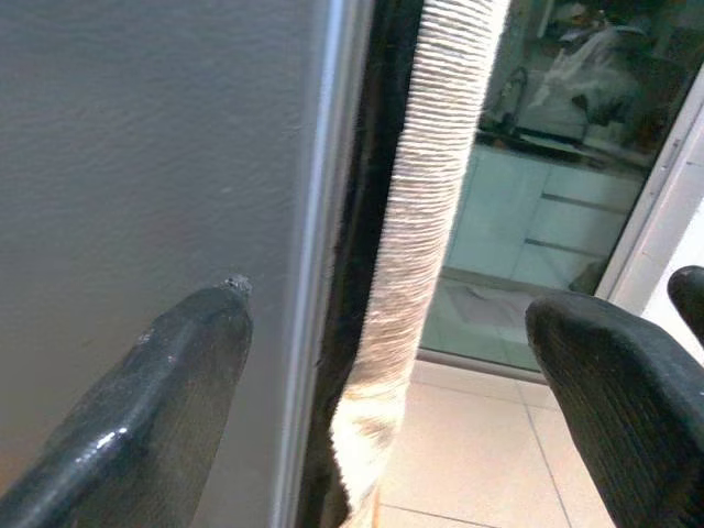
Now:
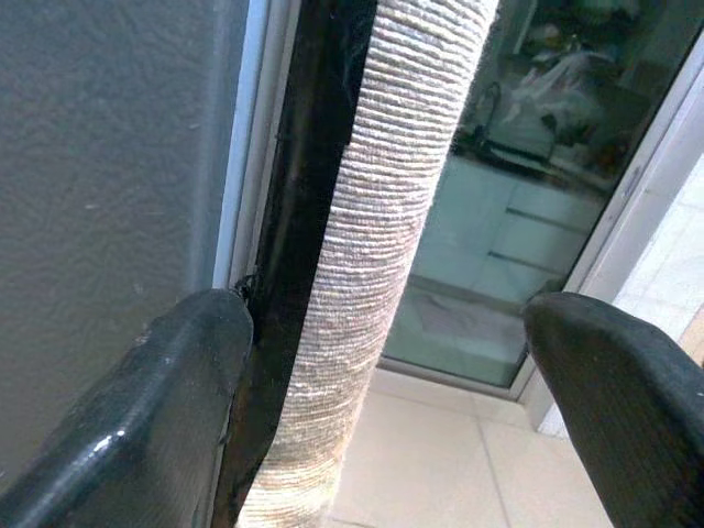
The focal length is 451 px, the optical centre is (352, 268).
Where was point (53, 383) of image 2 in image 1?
hidden
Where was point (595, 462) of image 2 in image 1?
on the gripper
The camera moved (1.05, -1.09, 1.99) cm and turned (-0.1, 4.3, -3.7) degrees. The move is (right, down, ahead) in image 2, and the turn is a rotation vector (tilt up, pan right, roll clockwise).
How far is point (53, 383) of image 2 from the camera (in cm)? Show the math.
Same point in image 1: hidden, so can't triangulate
Depth by eye ≈ 11.1 cm
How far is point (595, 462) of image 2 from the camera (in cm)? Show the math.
Same point in image 1: it moves with the camera, so can't triangulate
Depth by eye ≈ 7.7 cm
